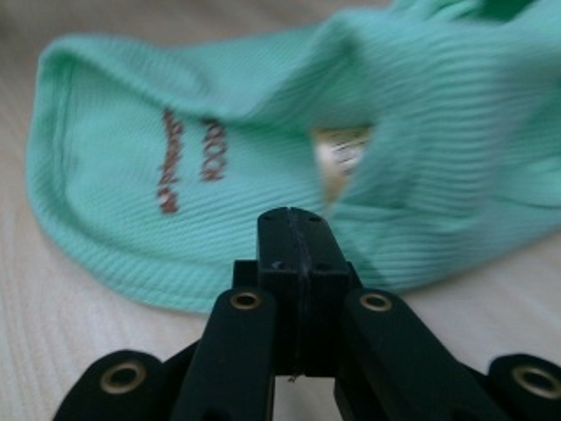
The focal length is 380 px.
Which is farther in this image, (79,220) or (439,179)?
(79,220)

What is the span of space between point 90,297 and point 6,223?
0.189 feet

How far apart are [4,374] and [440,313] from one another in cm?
14.2

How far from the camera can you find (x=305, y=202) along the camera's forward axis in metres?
0.119

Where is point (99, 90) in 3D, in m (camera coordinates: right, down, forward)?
(-0.080, -0.053, 0.161)

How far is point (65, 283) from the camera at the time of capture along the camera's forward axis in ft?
0.435

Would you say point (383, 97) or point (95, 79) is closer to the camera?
point (383, 97)

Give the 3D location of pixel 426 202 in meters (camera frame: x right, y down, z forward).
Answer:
(0.038, -0.002, 0.103)

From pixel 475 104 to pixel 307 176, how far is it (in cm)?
5.1

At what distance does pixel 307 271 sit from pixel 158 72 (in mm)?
124

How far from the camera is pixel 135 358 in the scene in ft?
0.192

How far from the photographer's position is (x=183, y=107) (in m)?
0.146

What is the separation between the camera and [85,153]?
150 mm

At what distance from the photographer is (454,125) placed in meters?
0.102

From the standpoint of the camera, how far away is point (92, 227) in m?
0.126

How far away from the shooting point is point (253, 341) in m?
0.060

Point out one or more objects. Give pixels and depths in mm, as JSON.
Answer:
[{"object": "rust lettering", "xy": [214, 153], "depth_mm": 137}]

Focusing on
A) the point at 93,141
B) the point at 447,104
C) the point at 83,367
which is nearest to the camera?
the point at 447,104
